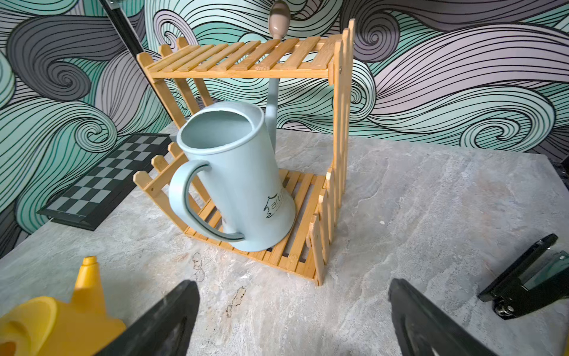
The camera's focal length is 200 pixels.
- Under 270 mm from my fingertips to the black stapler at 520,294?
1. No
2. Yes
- 1
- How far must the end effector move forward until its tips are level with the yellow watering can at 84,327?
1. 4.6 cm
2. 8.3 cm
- 2
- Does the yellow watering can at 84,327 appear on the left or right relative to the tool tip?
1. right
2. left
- 2
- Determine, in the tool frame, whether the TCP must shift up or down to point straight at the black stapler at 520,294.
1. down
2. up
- 1
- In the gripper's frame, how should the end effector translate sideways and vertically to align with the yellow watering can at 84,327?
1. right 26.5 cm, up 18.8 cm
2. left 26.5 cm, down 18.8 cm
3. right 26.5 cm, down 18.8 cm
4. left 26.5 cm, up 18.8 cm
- 2
